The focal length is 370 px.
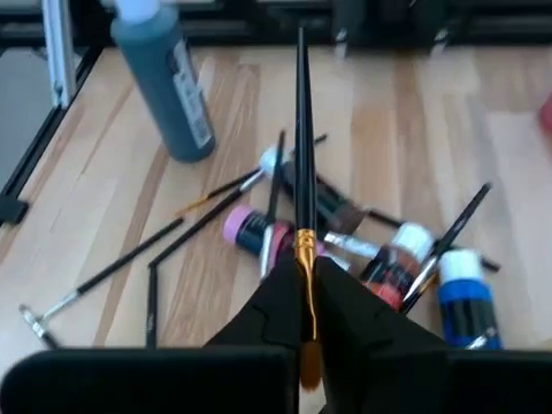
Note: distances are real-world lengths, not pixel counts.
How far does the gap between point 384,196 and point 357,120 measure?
9.5cm

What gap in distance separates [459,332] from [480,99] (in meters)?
0.256

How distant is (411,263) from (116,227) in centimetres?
24.9

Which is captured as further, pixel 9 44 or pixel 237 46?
pixel 9 44

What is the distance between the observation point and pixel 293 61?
1.438 feet

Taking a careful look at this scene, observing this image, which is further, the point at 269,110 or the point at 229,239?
the point at 269,110

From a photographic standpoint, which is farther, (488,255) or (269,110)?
(269,110)

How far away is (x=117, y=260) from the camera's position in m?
0.310

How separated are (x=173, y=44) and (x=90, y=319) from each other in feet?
0.718

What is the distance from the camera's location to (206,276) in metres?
0.300

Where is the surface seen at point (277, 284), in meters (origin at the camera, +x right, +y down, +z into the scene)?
(0.000, 0.017, 0.084)

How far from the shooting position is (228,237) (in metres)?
0.293

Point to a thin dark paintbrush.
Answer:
(303,137)

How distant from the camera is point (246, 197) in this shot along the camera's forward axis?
13.36 inches

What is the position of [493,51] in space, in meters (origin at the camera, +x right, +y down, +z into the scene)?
(0.245, -0.175, 0.420)

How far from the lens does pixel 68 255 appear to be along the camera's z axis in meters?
0.321

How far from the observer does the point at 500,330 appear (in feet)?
0.856

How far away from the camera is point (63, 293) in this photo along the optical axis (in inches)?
11.89
